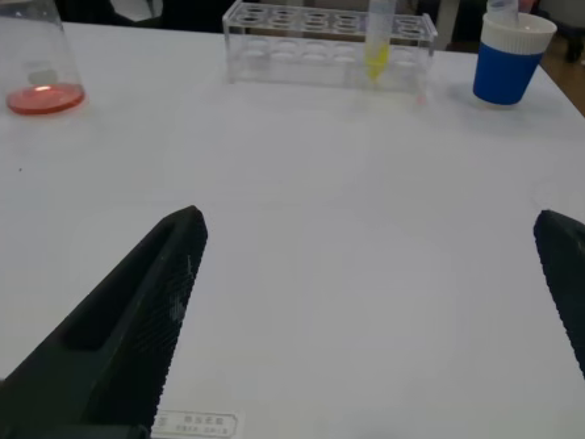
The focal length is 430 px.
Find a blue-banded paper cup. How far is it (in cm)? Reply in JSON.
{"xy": [513, 47], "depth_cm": 44.9}
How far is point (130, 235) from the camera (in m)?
0.311
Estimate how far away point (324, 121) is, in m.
0.455
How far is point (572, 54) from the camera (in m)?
2.688
